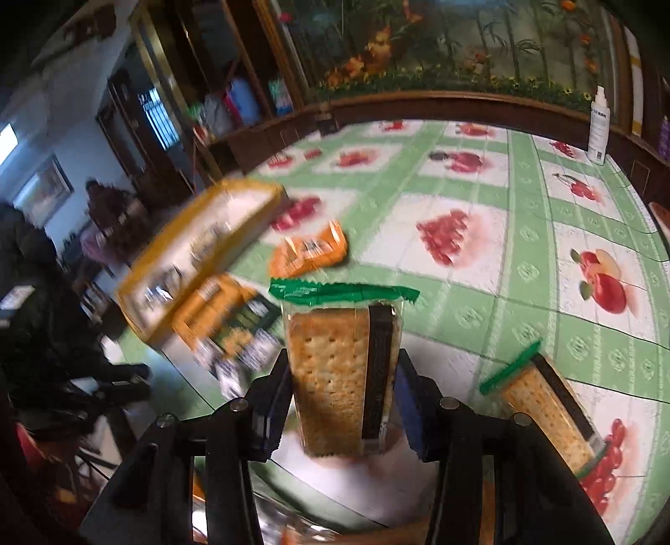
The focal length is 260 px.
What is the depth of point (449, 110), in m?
0.909
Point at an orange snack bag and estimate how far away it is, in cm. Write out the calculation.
Location: (296, 256)
Opposite edges: (269, 266), (345, 237)
Size in the image = √((345 − 269)² + (266 − 237)²) = 81 px
True size ≈ 8.8 cm
Depth = focal length × true size / size in the image = 260 × 8.8 / 81 = 28.2 cm
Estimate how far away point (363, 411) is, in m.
0.108
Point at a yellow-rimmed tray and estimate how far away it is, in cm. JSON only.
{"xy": [247, 205], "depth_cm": 41.7}
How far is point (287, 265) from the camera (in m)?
0.268
